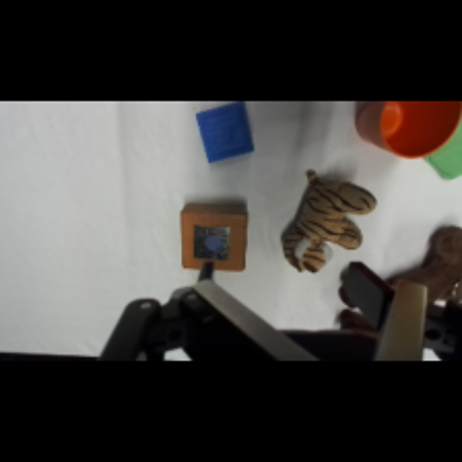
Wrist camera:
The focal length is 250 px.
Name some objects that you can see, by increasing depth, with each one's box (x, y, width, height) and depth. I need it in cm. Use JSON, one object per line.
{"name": "blue block", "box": [196, 103, 58, 60], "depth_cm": 27.5}
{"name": "orange cup", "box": [357, 101, 105, 58], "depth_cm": 30.6}
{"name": "tiger plush toy", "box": [283, 171, 94, 101], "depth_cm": 31.0}
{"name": "orange square block", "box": [182, 204, 66, 68], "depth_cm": 33.2}
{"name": "brown plush toy", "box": [390, 227, 72, 76], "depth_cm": 36.0}

